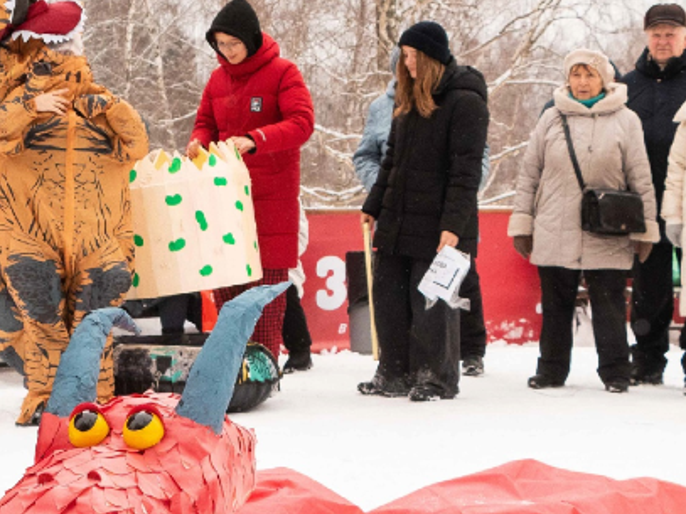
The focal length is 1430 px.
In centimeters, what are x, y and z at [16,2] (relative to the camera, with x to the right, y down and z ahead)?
(-142, -111, 612)

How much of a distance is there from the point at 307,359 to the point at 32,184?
3013mm

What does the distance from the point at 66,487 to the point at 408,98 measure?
16.7 ft

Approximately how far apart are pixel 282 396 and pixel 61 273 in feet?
5.95

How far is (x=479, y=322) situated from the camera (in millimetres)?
8933

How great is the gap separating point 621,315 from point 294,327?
1930 mm

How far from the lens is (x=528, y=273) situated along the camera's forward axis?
10302 millimetres

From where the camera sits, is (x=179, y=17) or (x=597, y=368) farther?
(x=179, y=17)

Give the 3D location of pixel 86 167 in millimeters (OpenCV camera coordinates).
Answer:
(-1139, -396, 6305)

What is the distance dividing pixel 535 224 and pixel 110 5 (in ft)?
59.7

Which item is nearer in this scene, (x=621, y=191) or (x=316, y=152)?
(x=621, y=191)

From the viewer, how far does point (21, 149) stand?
622 cm

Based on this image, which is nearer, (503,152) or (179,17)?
(503,152)

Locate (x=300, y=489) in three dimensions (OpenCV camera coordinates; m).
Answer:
(-0.12, 0.64, 3.98)

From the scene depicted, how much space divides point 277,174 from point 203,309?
854mm

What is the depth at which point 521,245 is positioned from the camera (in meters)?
8.49

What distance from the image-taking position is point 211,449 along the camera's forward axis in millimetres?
3250

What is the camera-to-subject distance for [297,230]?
7.87m

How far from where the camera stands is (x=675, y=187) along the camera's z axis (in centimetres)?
817

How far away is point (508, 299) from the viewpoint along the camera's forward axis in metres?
10.3

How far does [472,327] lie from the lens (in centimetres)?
888

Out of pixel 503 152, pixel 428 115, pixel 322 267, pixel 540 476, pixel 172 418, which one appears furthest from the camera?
pixel 503 152

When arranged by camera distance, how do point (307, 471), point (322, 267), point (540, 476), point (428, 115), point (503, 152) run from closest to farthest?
point (540, 476) < point (307, 471) < point (428, 115) < point (322, 267) < point (503, 152)
